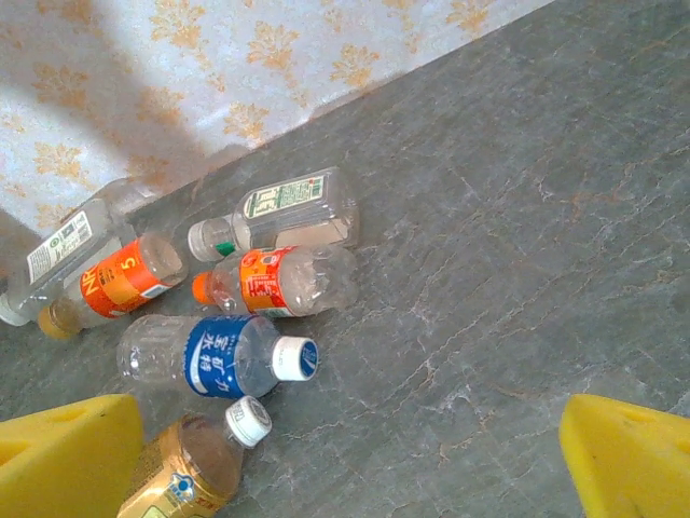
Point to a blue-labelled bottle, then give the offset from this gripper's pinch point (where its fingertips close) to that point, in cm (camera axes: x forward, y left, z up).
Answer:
[217,356], offset (20.0, 9.3, -3.5)

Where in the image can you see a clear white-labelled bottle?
(65,248)

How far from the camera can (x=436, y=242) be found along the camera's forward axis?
355 mm

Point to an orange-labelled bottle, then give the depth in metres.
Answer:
(275, 283), 0.324 metres

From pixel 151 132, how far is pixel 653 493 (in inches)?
21.19

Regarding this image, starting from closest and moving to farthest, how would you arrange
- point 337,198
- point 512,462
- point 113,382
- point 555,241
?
1. point 512,462
2. point 555,241
3. point 337,198
4. point 113,382

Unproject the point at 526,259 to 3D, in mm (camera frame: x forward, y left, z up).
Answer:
(316, -134, -3)

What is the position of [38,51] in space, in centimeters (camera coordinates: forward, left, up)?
(40.4, 30.1, 19.7)

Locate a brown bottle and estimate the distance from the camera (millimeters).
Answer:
[195,469], 258 millimeters

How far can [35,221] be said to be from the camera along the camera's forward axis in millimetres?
544

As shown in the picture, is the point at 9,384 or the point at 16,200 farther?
the point at 16,200

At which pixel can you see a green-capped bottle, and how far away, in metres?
[286,210], 0.357 metres

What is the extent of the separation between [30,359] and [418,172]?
0.470 m

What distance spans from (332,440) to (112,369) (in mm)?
250

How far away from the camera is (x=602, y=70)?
39.2 cm

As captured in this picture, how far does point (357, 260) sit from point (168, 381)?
0.179 meters

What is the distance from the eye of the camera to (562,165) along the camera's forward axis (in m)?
0.350

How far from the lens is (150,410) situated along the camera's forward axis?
14.47 inches

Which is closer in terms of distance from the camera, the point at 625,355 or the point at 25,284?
the point at 625,355

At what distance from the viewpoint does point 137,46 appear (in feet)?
1.376

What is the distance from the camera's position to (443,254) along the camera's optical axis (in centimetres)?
34.6

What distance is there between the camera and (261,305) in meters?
0.337
